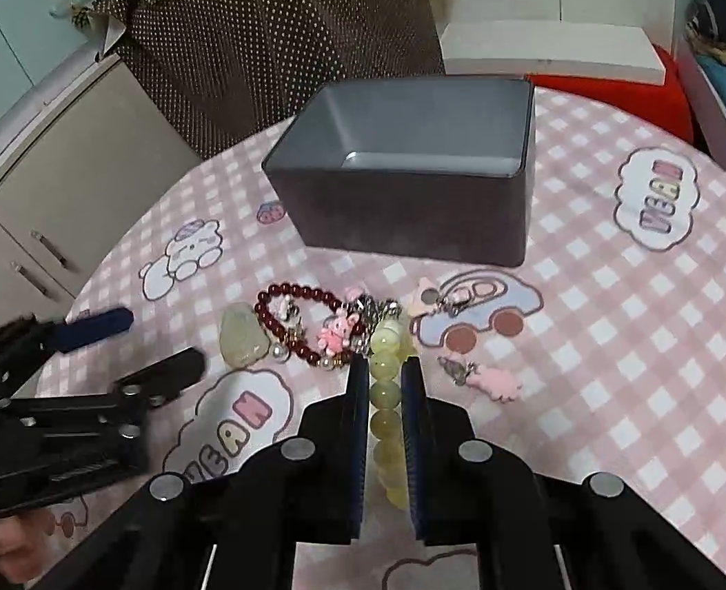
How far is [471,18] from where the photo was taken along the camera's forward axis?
3.638 ft

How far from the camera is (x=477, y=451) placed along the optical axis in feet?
0.244

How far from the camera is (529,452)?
17.1cm

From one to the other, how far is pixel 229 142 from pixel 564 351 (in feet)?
2.942

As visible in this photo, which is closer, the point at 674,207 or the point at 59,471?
the point at 59,471

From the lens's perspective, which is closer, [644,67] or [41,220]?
[41,220]

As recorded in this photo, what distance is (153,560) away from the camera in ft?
0.162

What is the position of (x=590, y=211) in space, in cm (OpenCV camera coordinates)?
(13.9, -4.9, 23.1)

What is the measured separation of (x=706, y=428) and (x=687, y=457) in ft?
0.058

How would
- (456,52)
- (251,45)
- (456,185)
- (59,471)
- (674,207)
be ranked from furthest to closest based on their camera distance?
(456,52) → (251,45) → (674,207) → (456,185) → (59,471)

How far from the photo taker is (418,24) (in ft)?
2.676

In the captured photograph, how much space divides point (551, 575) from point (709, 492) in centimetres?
16.0

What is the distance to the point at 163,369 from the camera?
17.5cm

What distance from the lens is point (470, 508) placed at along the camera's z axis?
6.7cm

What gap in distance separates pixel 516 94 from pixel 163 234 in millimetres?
296

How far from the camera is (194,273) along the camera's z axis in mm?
296

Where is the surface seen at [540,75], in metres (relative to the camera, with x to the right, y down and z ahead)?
(0.449, -0.553, 0.910)

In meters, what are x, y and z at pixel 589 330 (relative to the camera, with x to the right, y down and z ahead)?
(0.113, 0.020, 0.193)

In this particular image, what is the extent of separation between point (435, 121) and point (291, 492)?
25.6cm

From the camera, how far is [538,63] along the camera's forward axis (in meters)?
0.896

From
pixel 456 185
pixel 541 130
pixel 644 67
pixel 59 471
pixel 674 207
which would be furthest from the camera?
pixel 644 67

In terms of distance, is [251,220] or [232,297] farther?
[251,220]

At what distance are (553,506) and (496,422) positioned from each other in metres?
0.122
